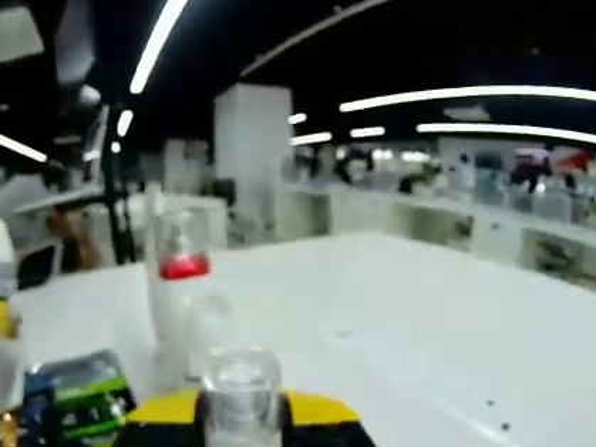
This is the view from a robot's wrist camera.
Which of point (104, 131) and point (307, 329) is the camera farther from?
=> point (104, 131)
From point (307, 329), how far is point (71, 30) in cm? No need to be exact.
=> roughly 111cm
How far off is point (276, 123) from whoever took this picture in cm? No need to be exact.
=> roughly 466cm
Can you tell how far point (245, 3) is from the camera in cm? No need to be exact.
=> roughly 260cm
